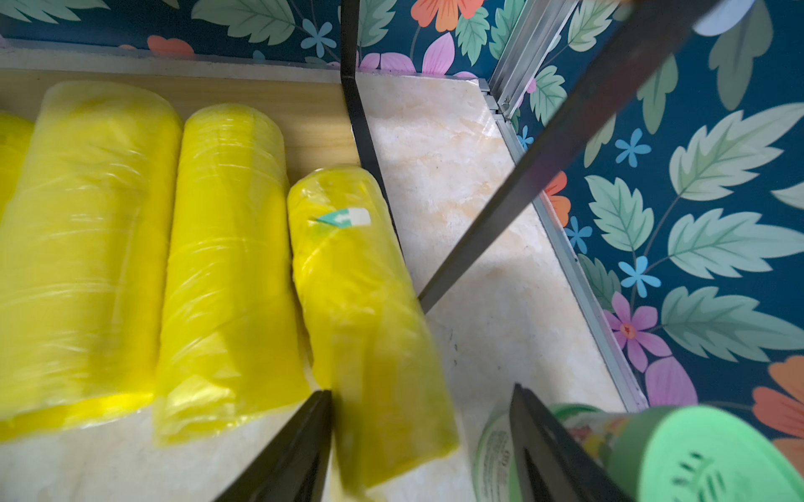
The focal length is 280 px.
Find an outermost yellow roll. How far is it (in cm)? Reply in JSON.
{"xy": [378, 363], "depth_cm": 9.4}
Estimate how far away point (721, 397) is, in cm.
20.1
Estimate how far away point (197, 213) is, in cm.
12.3
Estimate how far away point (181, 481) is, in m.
0.124
